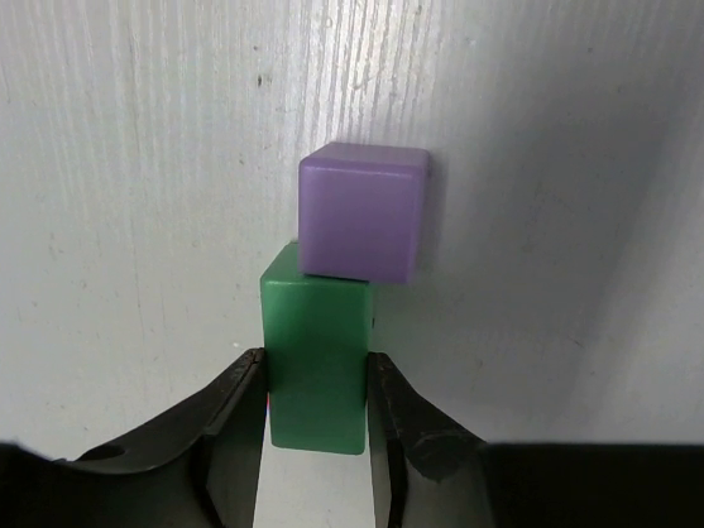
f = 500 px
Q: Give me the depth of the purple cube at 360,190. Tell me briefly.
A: 0.117 m from the camera.
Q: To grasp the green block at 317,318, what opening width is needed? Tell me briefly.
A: Best guess: 0.029 m.
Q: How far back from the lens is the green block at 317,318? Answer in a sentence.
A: It's about 0.134 m away.
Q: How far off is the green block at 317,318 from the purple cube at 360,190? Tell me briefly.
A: Close to 0.037 m.
